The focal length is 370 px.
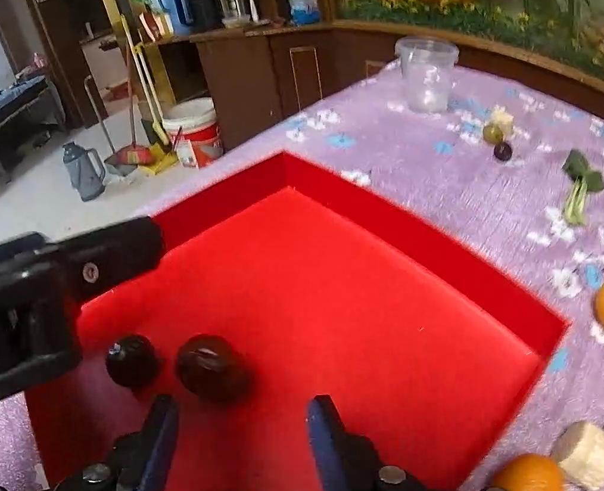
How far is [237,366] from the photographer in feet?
0.517

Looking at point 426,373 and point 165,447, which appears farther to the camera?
point 426,373

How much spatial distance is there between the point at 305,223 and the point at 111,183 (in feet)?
6.938

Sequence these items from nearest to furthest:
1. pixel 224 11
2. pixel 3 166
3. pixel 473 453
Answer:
1. pixel 473 453
2. pixel 224 11
3. pixel 3 166

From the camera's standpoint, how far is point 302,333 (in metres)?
0.192

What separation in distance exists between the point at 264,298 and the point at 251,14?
168.3 cm

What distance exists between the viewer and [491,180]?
0.978 ft

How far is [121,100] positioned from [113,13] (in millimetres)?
2079

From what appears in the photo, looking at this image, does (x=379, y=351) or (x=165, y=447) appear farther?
(x=379, y=351)

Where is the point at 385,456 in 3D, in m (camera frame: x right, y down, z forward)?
(0.040, 0.090, 0.139)

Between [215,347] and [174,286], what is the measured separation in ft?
0.282

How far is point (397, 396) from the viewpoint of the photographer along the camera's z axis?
161 millimetres

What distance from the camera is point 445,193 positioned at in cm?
28.4

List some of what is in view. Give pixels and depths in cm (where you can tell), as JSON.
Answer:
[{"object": "clear plastic cup", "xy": [426, 74]}, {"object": "dark red date", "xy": [212, 367], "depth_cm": 15.0}, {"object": "red tray", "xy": [425, 249], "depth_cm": 21.8}, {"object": "dark round plum", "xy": [131, 360], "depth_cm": 16.1}]

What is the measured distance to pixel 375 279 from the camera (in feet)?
0.715

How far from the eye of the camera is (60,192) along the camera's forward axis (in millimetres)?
2070

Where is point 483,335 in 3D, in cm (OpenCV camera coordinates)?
(10.3, 4.5, 18.2)

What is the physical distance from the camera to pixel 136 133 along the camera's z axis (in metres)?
2.212
